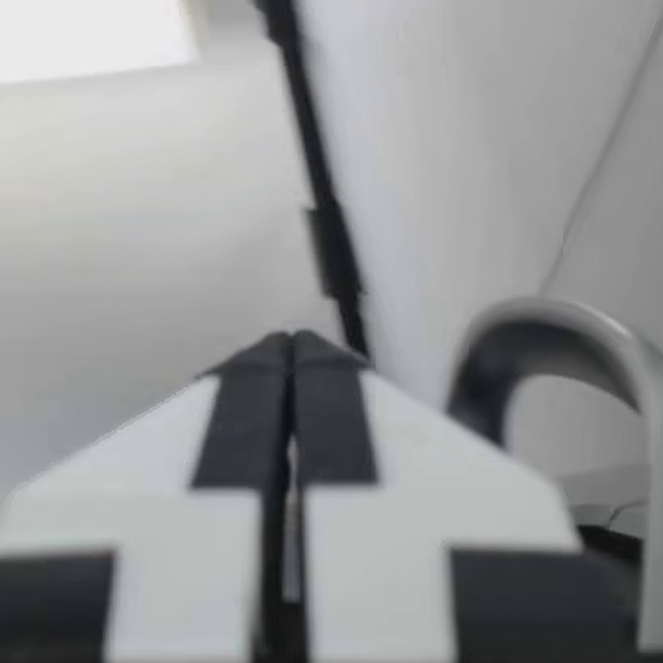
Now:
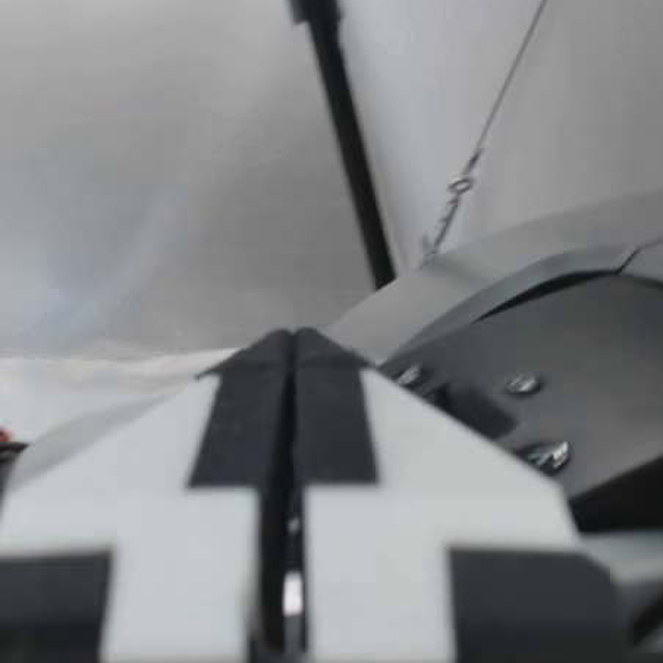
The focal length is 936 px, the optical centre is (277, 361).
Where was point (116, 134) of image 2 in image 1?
[148, 388]
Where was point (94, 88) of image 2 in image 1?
[133, 347]
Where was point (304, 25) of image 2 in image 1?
[327, 304]
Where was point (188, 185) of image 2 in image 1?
hidden
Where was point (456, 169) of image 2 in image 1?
hidden
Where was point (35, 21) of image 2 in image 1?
[87, 286]
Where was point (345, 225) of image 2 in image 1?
hidden
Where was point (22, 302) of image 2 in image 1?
hidden
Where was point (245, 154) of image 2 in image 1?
hidden
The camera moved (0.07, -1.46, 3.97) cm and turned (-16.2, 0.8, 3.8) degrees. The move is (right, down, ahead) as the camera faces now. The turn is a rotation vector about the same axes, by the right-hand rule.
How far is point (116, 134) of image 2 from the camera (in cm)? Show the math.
In image 1: (148, 388)
Lens distortion: small
Without the rotation = (148, 388) rotated by (16.2, -0.8, -3.8) degrees = (123, 128)
Disparity in x = 123 − 116 = 7 px, too small to triangulate
Depth by eye ≈ 80.5 cm
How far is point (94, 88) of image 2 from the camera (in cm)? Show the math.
In image 1: (133, 347)
Lens distortion: small
Without the rotation = (133, 347) rotated by (16.2, -0.8, -3.8) degrees = (103, 84)
Disparity in x = 103 − 94 = 9 px, too small to triangulate
Depth by eye ≈ 78.8 cm
